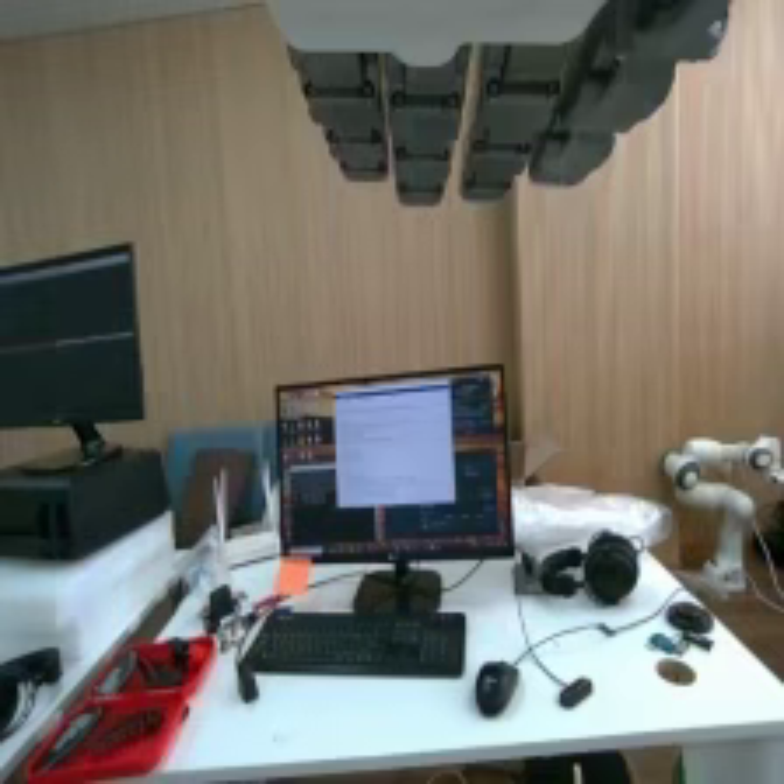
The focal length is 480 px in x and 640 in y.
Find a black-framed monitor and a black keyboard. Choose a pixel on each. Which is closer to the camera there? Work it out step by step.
Black-framed monitor: pixel (407, 470), depth ≈ 108.6 cm
Black keyboard: pixel (316, 642), depth ≈ 97.4 cm
Comparison: 97.4 < 108.6
Closer: black keyboard
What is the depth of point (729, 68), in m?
2.538
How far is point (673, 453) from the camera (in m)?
2.551
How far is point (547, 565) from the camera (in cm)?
109.8
